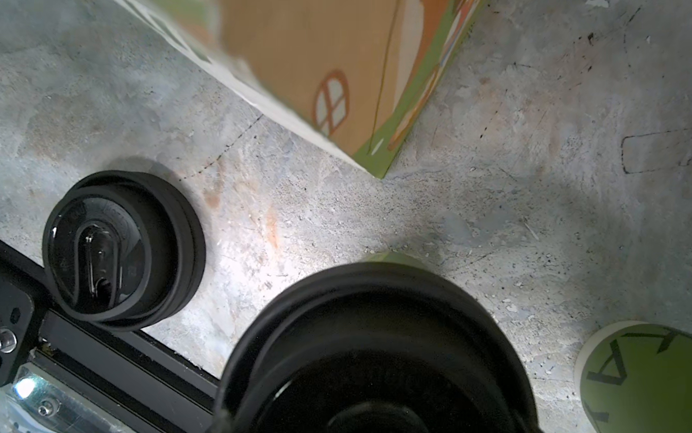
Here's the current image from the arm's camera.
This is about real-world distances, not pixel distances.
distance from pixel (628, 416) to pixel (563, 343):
6cm.
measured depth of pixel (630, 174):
18cm.
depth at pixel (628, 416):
14cm.
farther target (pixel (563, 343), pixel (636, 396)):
Pixel (563, 343).
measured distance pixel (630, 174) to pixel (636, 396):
11cm.
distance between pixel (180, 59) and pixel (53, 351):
20cm.
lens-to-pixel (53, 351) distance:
25cm.
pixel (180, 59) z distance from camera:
22cm.
